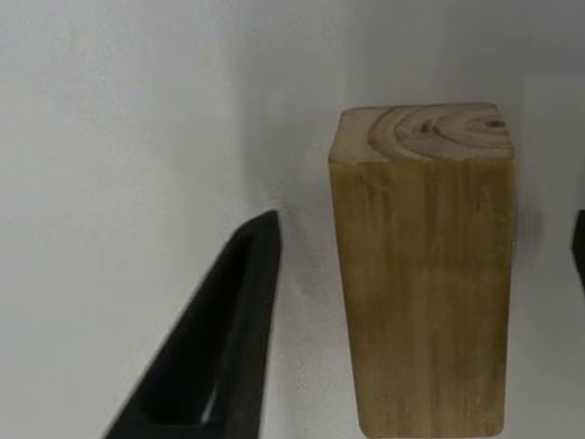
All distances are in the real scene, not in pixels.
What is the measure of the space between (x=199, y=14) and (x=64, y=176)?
0.045m

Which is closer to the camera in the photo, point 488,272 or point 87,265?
point 488,272

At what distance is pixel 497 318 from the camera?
102 mm

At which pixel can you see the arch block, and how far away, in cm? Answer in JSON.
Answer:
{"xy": [424, 272], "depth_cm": 10.0}

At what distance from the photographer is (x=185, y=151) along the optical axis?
127 mm

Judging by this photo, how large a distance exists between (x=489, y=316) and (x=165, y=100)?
0.238 feet

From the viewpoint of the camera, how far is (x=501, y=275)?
0.098 metres

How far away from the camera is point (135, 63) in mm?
121

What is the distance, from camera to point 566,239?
0.122 m

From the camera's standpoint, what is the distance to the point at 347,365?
147mm

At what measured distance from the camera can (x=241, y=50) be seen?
0.116 metres

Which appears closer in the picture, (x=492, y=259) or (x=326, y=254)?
(x=492, y=259)

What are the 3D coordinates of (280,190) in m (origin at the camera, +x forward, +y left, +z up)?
(0.128, 0.002, 0.006)

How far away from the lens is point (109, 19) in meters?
0.118

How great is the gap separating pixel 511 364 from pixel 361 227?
0.067 m

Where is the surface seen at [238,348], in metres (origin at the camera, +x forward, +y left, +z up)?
(0.093, 0.008, -0.019)

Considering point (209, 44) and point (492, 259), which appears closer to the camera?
point (492, 259)
